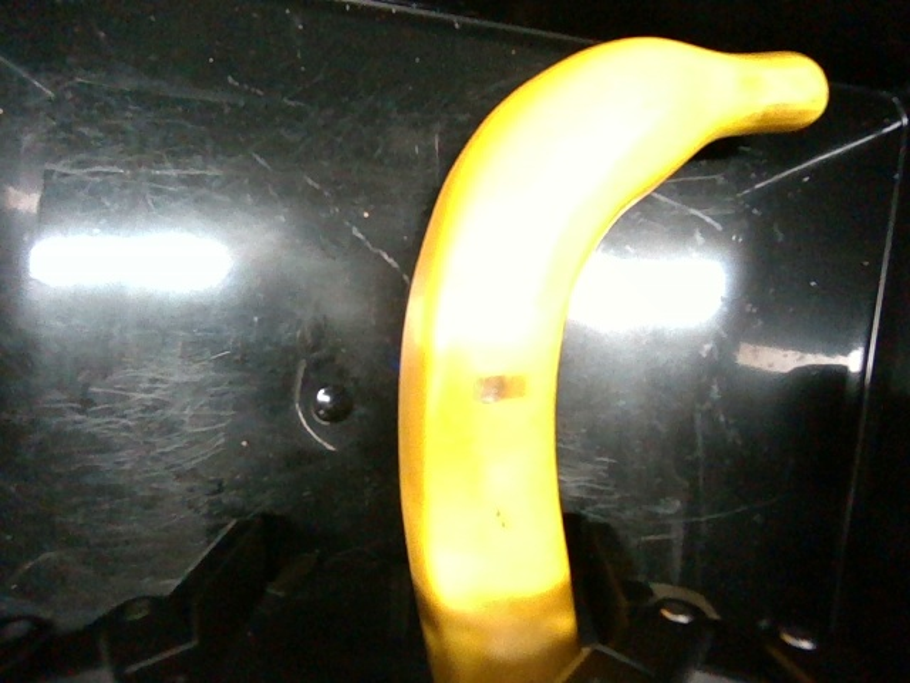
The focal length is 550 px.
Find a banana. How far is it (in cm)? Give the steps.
Position in the image: (498, 429)
Opposite edges: (421, 615), (681, 43)
Size in pixels = sqrt((681 - 421)^2 + (615 - 43)^2) = 628 px
Actual size: about 13.9 cm
Depth = focal length * actual size / size in pixels = 550 * 13.9 / 628 = 12.2 cm
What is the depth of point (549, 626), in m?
0.115
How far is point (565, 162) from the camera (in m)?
0.114
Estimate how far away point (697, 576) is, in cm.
15.5
